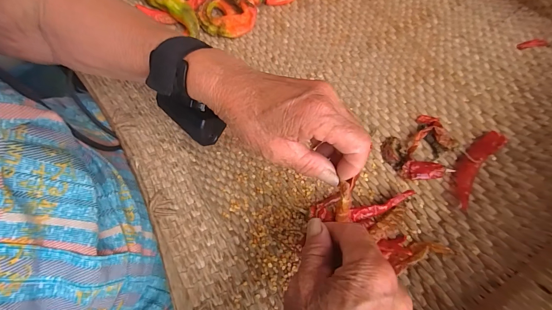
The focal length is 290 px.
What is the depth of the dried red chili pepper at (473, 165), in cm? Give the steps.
Edges: (503, 135), (460, 208)
True size ≈ 9.0 cm
Apparent size = sqrt((503 - 460)^2 + (208 - 135)^2) = 85 px
Distance = focal length * true size / apparent size = 290 * 9.0 / 85 = 30.7 cm
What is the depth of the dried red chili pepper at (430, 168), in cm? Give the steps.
Edges: (399, 171), (454, 170)
True size ≈ 6.0 cm
Apparent size = sqrt((454 - 399)^2 + (171 - 170)^2) = 55 px
Distance = focal length * true size / apparent size = 290 * 6.0 / 55 = 31.6 cm
